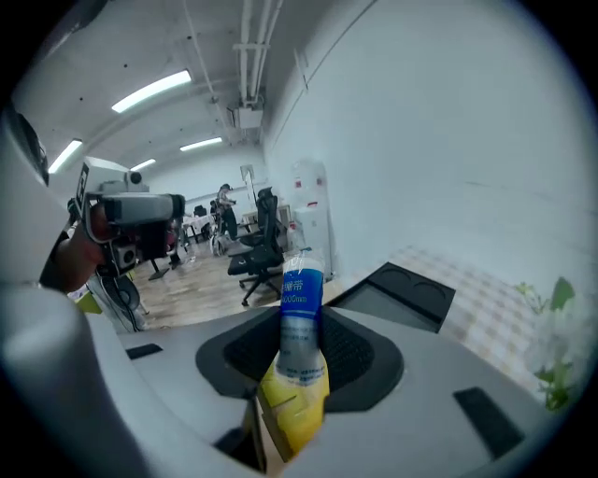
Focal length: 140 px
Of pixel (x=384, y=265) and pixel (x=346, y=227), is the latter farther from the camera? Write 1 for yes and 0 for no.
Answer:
1
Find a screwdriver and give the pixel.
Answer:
not in this picture
